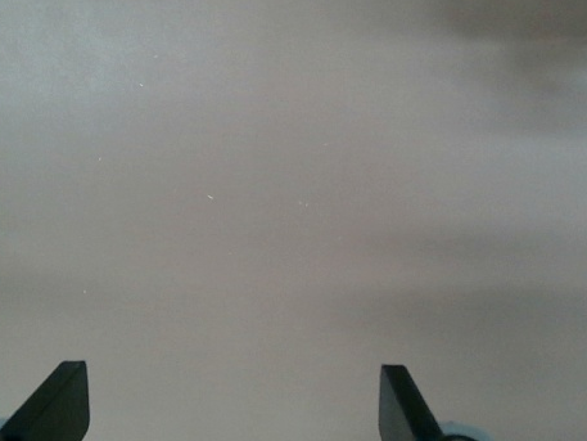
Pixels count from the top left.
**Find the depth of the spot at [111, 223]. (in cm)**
56.2

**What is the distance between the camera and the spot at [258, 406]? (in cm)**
61.2

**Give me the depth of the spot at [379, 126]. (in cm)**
54.4

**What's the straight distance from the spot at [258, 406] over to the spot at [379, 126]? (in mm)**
362

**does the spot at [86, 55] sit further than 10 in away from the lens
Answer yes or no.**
Yes

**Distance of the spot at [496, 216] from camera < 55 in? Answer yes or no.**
Yes

